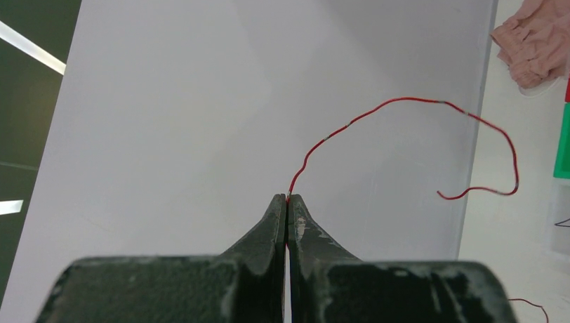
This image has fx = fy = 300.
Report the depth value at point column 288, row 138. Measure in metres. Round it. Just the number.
0.67
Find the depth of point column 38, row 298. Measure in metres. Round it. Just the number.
0.56
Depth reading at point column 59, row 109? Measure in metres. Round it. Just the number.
0.58
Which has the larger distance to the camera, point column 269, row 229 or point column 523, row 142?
point column 523, row 142
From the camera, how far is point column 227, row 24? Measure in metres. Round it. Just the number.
0.65
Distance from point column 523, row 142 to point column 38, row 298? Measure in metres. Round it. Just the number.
0.98
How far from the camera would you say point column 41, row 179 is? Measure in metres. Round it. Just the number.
0.57
